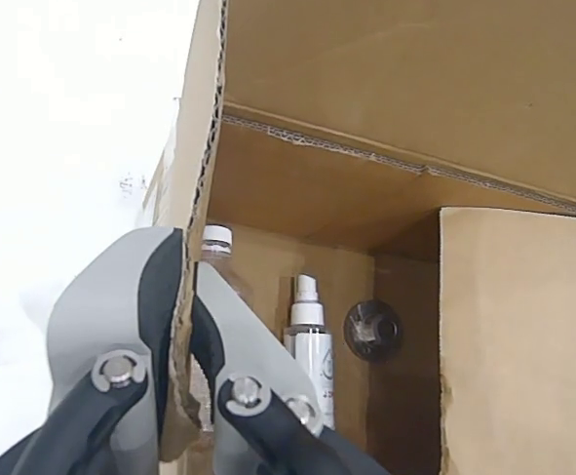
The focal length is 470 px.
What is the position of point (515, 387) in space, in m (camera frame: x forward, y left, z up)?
(0.265, -0.118, -0.079)

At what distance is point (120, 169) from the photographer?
1.231 ft

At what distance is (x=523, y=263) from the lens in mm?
292

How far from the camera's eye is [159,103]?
1.341ft

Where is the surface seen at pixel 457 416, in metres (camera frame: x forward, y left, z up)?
(0.256, -0.087, -0.093)

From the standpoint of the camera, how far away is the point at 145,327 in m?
0.095

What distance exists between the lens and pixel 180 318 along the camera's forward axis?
10.7 cm

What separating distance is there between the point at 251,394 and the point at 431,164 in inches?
8.56

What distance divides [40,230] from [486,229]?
30.4cm

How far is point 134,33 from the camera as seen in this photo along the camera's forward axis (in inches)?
16.32

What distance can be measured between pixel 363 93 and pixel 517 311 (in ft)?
0.486

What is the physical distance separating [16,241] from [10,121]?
4.01 inches

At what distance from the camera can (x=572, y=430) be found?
26.2cm

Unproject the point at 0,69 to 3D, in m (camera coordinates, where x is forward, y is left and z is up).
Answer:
(0.352, 0.234, 0.141)

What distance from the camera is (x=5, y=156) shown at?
33.4cm

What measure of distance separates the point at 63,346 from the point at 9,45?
378mm

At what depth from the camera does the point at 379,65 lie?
22.3 cm

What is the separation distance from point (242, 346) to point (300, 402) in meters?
0.018
